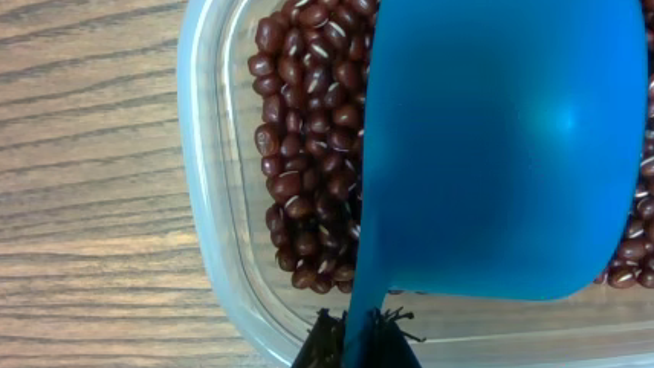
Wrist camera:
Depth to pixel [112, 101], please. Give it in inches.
Pixel [112, 101] sits about 7.2 inches away.
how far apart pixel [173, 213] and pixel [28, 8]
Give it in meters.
0.087 meters or so.
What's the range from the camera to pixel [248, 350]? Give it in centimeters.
That's 20.5 centimeters.
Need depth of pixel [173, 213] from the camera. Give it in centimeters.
Depth: 19.2 centimeters.
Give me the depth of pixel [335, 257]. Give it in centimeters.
Its depth is about 13.8 centimeters.
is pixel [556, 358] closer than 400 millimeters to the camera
yep
